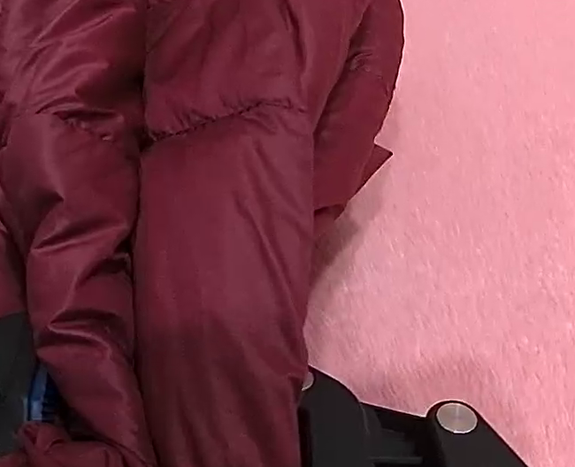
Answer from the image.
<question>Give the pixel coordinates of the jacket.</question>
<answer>(x=88, y=121)</answer>
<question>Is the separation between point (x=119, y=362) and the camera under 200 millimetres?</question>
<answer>yes</answer>
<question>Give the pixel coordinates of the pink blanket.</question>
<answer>(x=565, y=210)</answer>
